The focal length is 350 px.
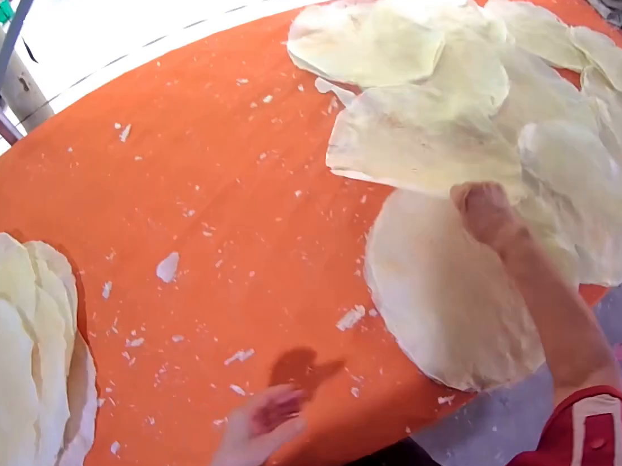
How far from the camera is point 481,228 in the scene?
383 millimetres

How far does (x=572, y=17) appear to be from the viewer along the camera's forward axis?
842 millimetres

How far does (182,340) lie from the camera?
0.49m

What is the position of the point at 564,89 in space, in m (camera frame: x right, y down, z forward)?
(0.652, -0.377, 0.661)

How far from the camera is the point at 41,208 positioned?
1.985ft

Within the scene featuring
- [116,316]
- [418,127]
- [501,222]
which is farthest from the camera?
[418,127]

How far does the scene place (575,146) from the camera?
0.58 m

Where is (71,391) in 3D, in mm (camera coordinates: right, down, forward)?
(-417, 270, 442)

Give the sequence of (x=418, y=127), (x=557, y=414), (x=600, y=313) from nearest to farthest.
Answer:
(x=557, y=414)
(x=418, y=127)
(x=600, y=313)

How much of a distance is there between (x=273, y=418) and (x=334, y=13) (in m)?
0.91

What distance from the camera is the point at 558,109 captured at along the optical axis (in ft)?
2.07

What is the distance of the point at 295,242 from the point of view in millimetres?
538

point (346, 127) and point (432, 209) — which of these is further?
point (346, 127)

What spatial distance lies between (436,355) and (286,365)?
218 millimetres

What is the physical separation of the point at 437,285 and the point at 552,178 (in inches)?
13.88

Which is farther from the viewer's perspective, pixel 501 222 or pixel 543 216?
pixel 543 216

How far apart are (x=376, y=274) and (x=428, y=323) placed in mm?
108

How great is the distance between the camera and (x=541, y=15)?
32.19 inches

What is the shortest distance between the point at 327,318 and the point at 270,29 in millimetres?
717

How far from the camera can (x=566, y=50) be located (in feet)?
2.39

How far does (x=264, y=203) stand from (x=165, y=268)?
0.20 metres

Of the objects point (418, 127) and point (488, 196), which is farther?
point (418, 127)

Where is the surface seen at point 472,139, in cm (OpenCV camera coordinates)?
(31.1, -18.2, 60.1)
